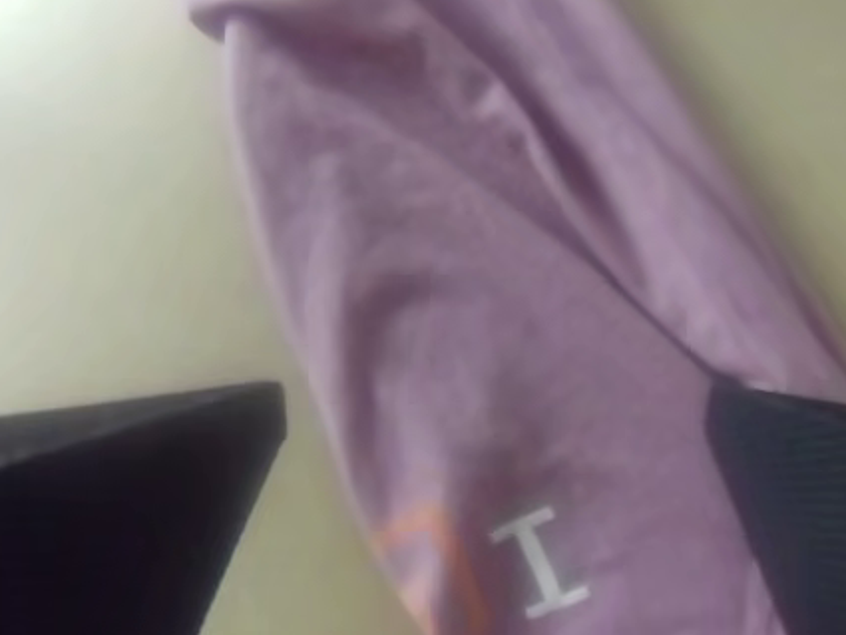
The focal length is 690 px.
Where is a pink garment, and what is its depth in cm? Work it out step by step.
Position in the image: (522, 257)
Edge pixels: (304, 365), (744, 200)
Size in pixels = √((744 − 304)² + (365 − 200)²) = 470 px
Physical size ≈ 14.4 cm
Depth = focal length × physical size / size in pixels = 690 × 14.4 / 470 = 21.1 cm
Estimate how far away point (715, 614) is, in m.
0.166
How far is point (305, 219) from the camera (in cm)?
20.0
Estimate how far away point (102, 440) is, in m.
0.059
